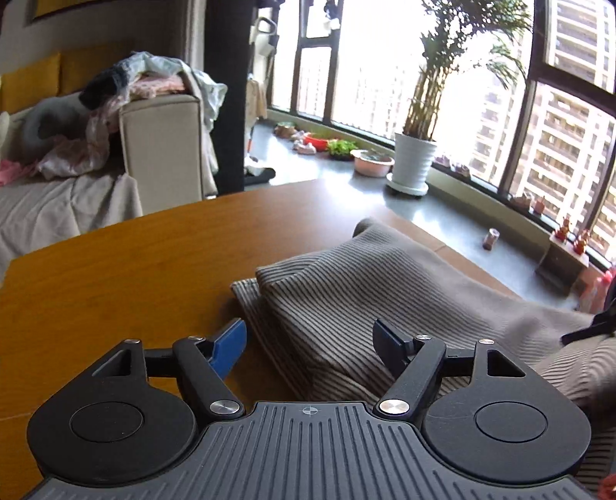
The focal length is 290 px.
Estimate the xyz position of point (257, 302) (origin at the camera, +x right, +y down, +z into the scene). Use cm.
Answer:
(-4.1, 3.8, 22.8)

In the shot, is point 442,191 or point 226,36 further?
point 442,191

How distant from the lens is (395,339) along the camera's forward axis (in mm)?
117

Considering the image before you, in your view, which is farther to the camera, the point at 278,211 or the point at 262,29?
the point at 262,29

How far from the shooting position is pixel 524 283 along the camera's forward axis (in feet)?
3.98

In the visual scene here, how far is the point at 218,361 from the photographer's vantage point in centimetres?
10.3

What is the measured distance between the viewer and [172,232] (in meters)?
0.34

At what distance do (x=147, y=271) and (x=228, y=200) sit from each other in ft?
0.60

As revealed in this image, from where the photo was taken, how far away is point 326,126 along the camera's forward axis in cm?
282.0

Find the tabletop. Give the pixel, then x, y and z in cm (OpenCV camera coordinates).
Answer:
[135, 265], at (-19.1, 1.2, 27.7)

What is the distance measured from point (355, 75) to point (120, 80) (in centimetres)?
245.1

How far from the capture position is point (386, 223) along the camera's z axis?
0.41m

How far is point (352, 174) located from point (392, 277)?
2.10m

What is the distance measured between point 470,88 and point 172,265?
7.018ft

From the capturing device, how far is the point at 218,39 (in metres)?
0.97

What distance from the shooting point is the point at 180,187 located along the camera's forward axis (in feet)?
2.62

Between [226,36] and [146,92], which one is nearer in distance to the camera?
[146,92]

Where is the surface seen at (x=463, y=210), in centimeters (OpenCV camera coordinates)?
(108.3, -31.2, 179.2)
